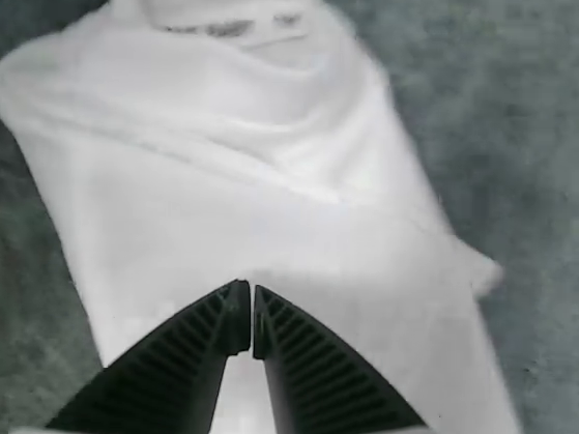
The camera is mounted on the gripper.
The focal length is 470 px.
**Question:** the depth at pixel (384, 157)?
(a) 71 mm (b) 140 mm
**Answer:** (b)

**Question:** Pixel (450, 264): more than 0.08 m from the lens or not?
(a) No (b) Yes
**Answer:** (b)

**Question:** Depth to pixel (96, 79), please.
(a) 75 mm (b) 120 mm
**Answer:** (b)

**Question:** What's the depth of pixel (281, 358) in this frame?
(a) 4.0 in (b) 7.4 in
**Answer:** (a)

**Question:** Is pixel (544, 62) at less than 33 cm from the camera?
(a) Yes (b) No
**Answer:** (a)

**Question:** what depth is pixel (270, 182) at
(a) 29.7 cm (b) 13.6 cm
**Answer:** (b)

